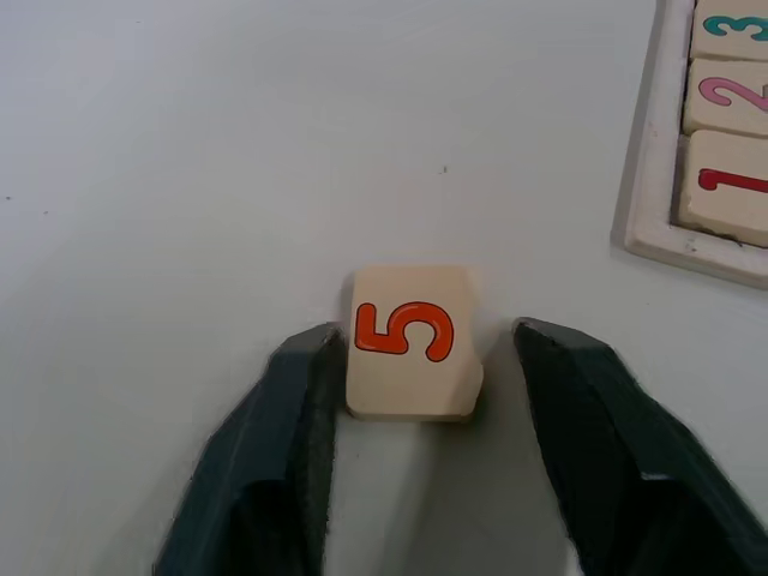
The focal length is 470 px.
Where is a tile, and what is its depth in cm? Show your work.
Position in the image: (414, 369)
Edge pixels: (349, 343), (472, 343)
Span in the image = 472 - 349 = 123 px
Physical span: about 2.6 cm
Distance = focal length * physical span / span in the image = 470 * 2.6 / 123 = 9.9 cm
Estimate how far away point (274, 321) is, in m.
0.10
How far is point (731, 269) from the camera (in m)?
0.11
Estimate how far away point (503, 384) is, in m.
0.10
